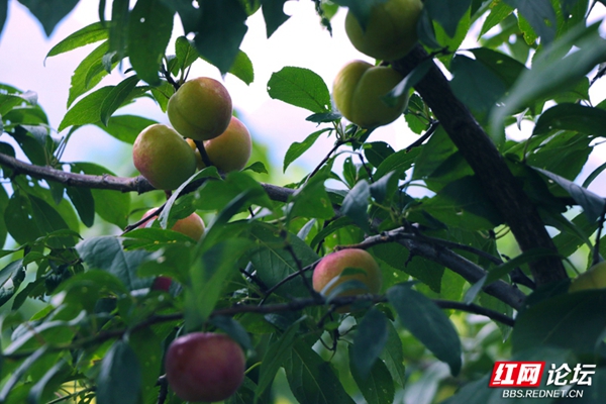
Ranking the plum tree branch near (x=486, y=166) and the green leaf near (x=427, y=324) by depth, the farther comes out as the plum tree branch.
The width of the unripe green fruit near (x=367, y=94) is 43 mm.
